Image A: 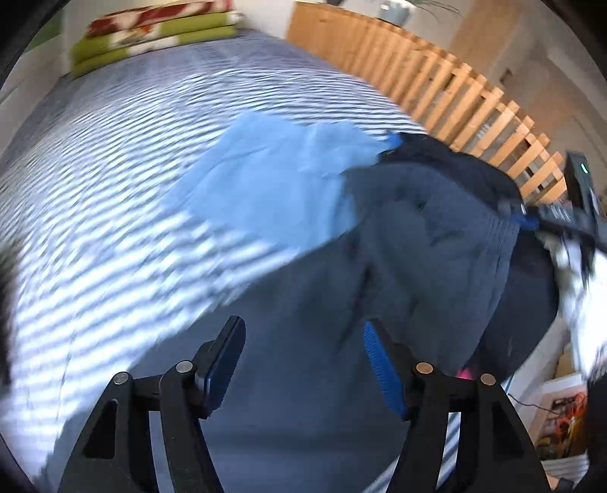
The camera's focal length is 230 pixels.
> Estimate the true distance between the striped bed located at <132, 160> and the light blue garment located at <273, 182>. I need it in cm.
around 26.2 cm
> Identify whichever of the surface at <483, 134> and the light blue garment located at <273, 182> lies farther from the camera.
the surface at <483, 134>
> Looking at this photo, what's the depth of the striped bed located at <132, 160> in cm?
around 30.3 cm
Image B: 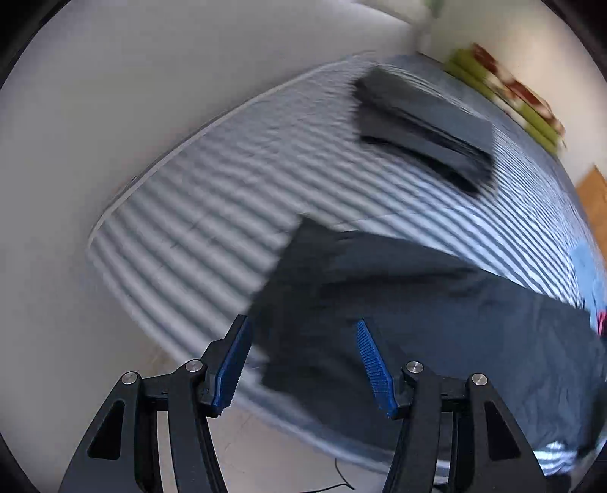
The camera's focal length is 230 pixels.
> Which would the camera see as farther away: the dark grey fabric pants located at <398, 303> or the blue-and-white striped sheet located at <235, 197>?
the blue-and-white striped sheet
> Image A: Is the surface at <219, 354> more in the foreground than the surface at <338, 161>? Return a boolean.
true
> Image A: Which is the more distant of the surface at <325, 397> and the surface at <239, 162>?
the surface at <239, 162>
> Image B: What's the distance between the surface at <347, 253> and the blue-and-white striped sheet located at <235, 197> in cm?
around 13.0 cm
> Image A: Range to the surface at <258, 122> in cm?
around 39.7 cm
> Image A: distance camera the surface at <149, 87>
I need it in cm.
around 44.3 cm
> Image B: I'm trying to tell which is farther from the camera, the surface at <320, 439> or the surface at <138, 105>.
the surface at <138, 105>
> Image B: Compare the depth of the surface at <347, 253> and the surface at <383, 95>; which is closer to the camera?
the surface at <347, 253>
